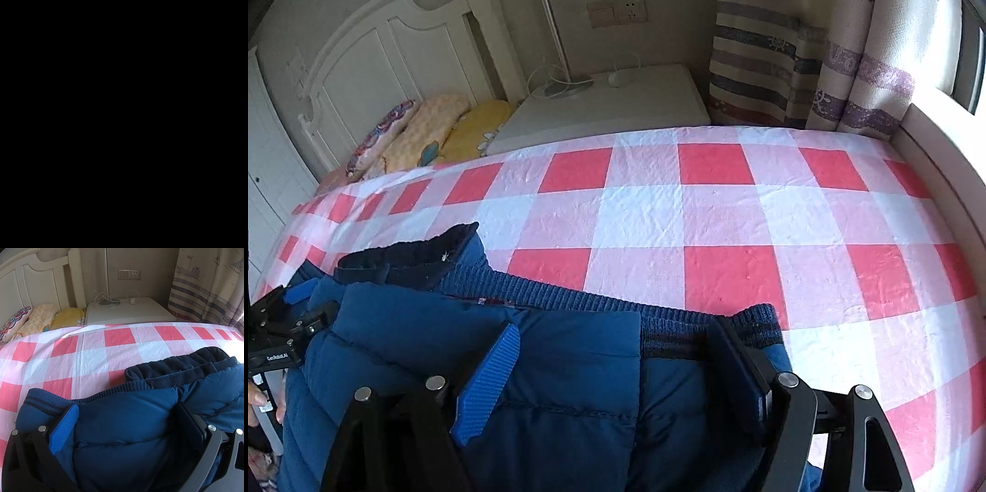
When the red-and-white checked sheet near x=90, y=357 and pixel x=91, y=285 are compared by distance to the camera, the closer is the red-and-white checked sheet near x=90, y=357.
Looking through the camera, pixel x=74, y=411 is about 10 centimeters away.
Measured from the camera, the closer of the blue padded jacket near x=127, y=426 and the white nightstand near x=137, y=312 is the blue padded jacket.
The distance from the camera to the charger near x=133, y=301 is 69 centimeters.
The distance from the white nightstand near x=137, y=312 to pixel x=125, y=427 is 67 centimeters.
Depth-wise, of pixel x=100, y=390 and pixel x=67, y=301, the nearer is pixel x=100, y=390.
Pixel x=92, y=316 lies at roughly 61 centimeters from the camera.
